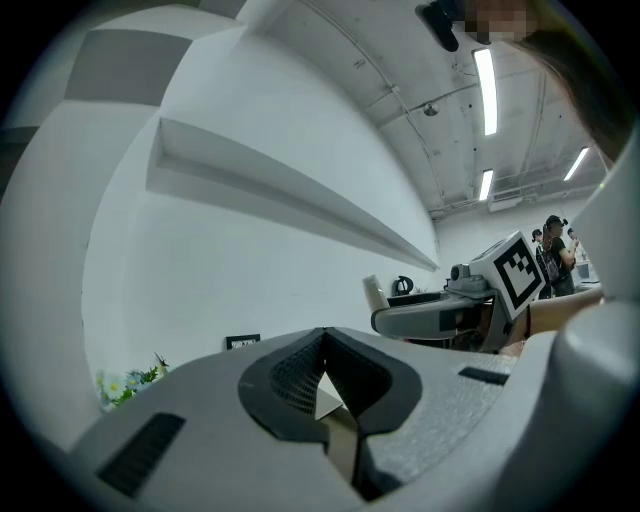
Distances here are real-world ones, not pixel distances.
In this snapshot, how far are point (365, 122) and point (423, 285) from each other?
246.5 centimetres

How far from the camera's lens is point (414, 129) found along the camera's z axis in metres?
1.46

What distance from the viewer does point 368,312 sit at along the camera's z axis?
95.0cm

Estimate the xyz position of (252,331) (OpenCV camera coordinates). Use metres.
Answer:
(-0.232, 0.264, 0.458)

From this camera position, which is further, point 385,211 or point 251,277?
point 385,211

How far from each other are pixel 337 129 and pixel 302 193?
1.916 ft

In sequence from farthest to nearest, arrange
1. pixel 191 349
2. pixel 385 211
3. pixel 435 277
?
pixel 435 277 > pixel 385 211 > pixel 191 349

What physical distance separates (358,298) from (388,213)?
67.4 centimetres

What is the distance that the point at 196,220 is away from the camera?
1.296 ft

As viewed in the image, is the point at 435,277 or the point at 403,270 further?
the point at 435,277

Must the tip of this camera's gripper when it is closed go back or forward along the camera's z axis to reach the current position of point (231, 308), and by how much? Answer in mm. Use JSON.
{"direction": "forward", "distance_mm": 320}

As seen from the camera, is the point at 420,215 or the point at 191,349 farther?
the point at 420,215

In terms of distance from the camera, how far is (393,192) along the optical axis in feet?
4.28

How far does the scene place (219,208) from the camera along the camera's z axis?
1.477 ft

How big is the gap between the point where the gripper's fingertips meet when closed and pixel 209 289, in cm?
45.2

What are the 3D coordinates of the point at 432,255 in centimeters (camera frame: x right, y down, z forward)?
(218.3, 2.1, 255.1)

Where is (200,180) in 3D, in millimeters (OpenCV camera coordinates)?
(-412, -255, 409)

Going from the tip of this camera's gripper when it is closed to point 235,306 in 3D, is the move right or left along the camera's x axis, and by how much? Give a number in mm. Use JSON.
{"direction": "left", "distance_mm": 284}

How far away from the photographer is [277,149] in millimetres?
458

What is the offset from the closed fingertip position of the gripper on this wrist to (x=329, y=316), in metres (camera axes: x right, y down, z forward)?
(0.037, 0.252, 0.599)

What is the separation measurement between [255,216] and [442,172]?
3.55 m

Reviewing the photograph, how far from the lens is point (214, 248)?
1.397ft

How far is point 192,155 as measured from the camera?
1.202ft

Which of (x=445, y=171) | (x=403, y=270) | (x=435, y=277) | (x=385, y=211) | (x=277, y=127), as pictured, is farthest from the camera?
(x=435, y=277)

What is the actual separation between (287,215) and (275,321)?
439mm

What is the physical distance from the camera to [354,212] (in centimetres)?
83.0

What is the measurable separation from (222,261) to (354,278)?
0.71 metres
